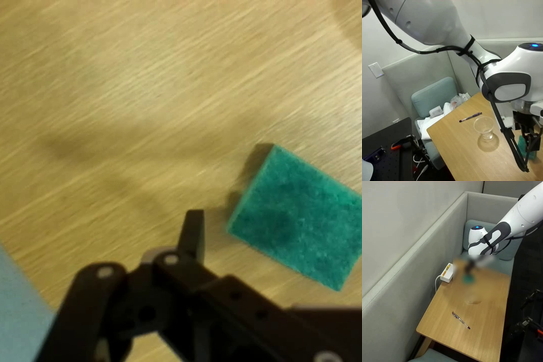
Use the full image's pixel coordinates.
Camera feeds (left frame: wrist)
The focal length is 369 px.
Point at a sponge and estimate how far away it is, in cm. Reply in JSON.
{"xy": [308, 219], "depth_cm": 22.7}
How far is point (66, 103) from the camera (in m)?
0.224
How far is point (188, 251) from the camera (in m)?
0.124
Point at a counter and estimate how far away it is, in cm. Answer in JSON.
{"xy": [119, 75], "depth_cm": 22.2}
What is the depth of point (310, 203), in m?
0.226
